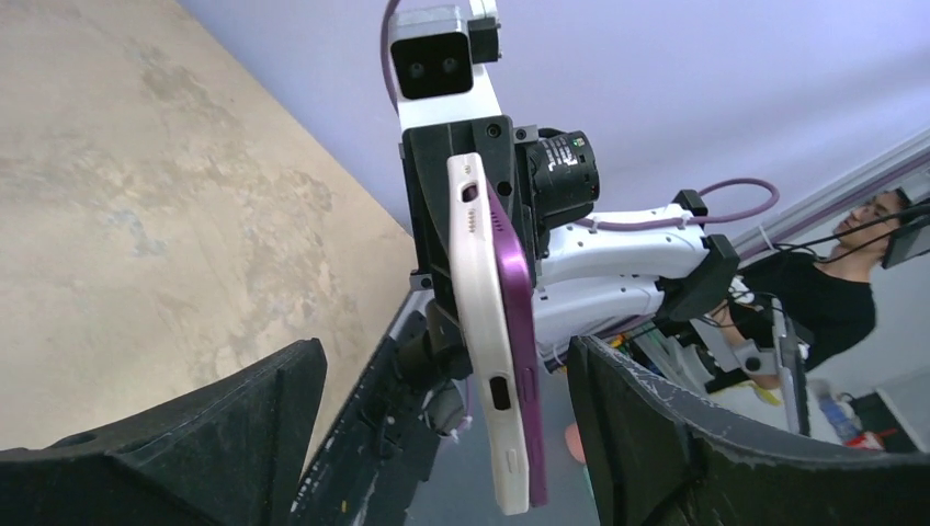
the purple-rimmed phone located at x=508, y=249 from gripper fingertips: 4.0 cm.
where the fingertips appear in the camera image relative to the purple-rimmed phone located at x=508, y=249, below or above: Below.
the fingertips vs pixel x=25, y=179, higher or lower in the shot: Lower.
